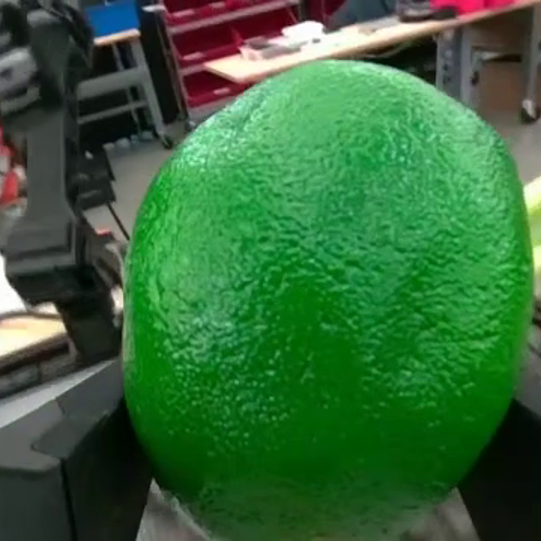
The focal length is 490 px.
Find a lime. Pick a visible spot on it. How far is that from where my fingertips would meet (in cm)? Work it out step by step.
Where the fingertips would meet: at (292, 354), depth ≈ 10.9 cm
Lime: at (331, 293), depth ≈ 6.4 cm
Forward = object depth - fingertip depth = 6.4 - 10.9 = -4.5 cm
Right of the fingertips ≈ 0.1 cm
Down from the fingertips ≈ -1.6 cm
Distance = √(forward² + right² + down²) = √((-4.5)² + 0.1² + (-1.6)²) = 4.8 cm
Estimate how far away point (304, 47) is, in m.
2.38
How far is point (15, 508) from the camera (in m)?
0.05
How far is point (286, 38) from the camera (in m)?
2.44
